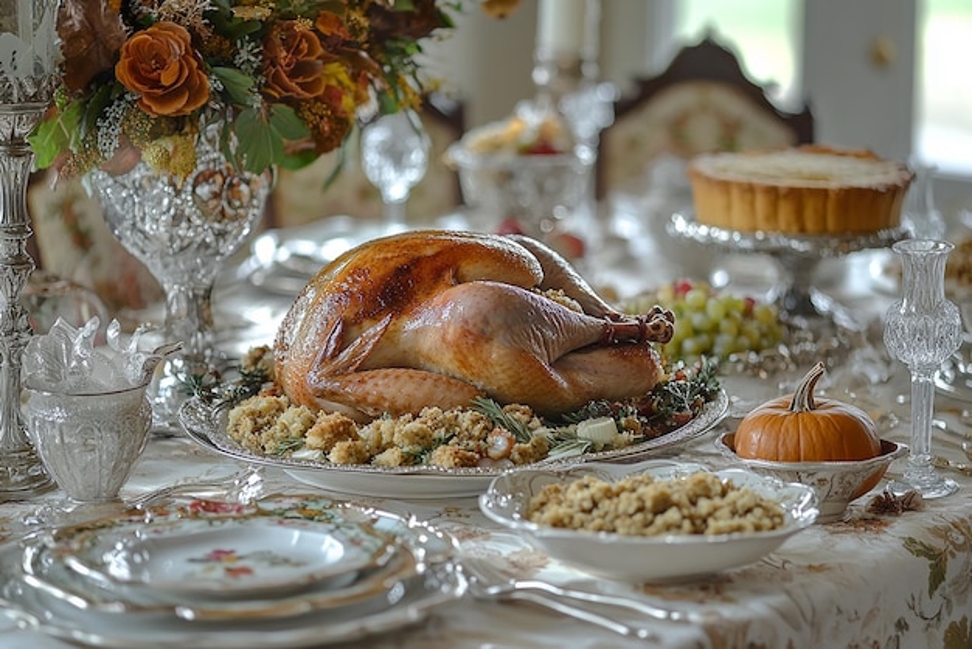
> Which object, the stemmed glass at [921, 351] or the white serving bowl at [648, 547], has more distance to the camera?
the stemmed glass
